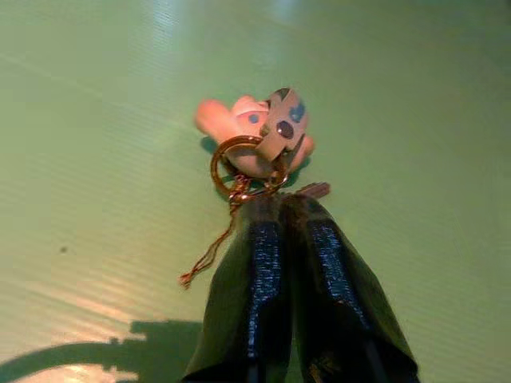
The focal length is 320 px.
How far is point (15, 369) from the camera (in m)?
0.09
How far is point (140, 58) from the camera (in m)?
0.16
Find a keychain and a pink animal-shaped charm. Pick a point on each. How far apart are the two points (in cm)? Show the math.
Keychain: pixel (263, 141), depth ~ 11.6 cm
Pink animal-shaped charm: pixel (277, 120), depth ~ 11.9 cm
Gap in the image plane ~ 1.0 cm
Depth gap = 11.9 - 11.6 = 0.3 cm
Total distance = sqrt(gap in the image plane**2 + depth gap**2) = sqrt(1.0**2 + 0.3**2) = 1.0 cm
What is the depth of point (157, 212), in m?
0.12
